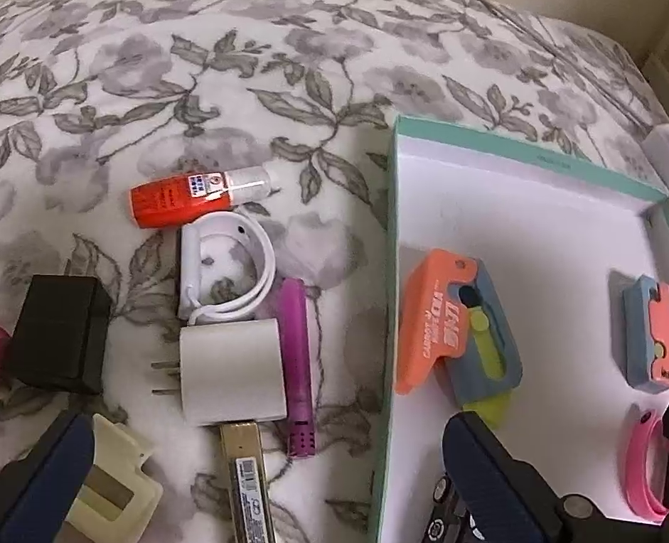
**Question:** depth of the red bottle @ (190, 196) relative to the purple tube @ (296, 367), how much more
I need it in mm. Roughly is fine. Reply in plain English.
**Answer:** How much farther the red bottle @ (190, 196) is than the purple tube @ (296, 367) from the camera: 31 mm.

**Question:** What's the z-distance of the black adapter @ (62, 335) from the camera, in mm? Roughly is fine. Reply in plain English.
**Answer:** The distance between the lens and the black adapter @ (62, 335) is 161 mm.

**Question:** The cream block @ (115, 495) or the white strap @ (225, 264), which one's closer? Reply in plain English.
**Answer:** Measured from the camera, the closer of the white strap @ (225, 264) and the cream block @ (115, 495) is the cream block.

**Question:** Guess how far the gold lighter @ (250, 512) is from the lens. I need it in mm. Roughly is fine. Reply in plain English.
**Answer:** The distance between the camera and the gold lighter @ (250, 512) comes out to 149 mm.

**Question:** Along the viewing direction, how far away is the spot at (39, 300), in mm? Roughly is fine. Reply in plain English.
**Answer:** Seen from the camera, the spot at (39, 300) lies at a depth of 167 mm.

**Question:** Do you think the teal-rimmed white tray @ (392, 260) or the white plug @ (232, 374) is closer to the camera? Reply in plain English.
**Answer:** Between the teal-rimmed white tray @ (392, 260) and the white plug @ (232, 374), the one closer to the camera is the white plug.

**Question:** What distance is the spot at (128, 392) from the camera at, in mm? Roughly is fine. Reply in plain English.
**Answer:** The spot at (128, 392) is at a depth of 180 mm.

